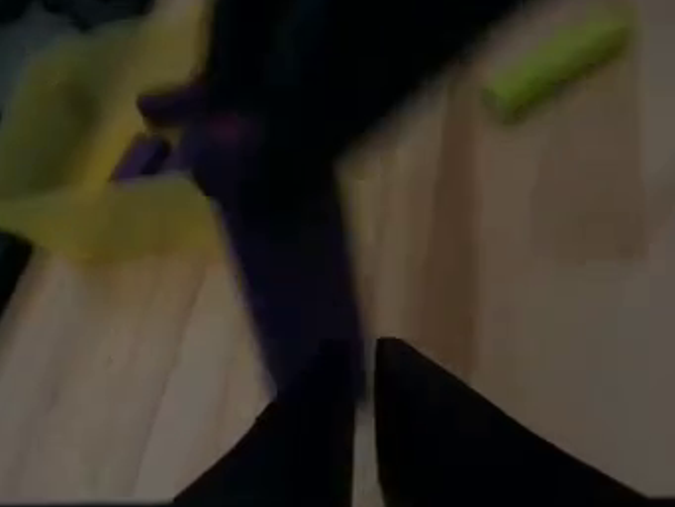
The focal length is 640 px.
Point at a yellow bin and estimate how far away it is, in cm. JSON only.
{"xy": [145, 64], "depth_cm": 39.0}
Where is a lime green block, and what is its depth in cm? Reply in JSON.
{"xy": [584, 46], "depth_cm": 31.4}
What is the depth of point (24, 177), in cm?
37.8
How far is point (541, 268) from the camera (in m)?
0.28
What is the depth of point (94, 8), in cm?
50.3
